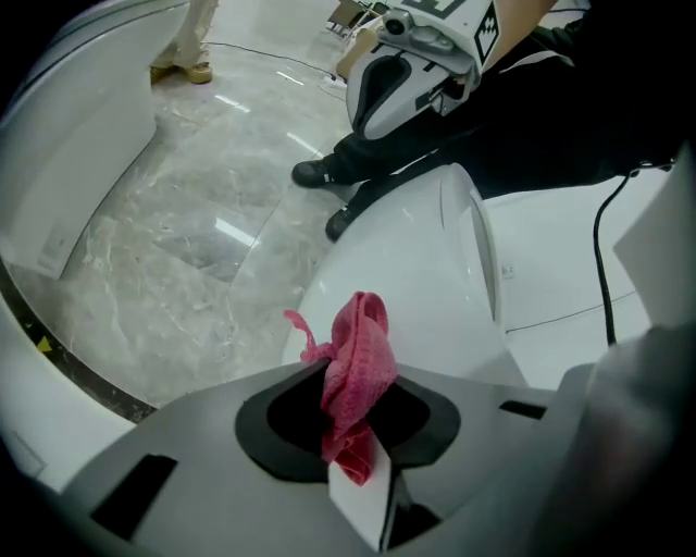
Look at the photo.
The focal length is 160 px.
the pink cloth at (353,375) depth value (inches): 2.8
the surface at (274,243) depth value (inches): 17.8
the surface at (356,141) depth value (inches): 17.0
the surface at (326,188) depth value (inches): 22.8
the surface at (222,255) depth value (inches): 14.6
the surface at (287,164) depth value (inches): 19.6
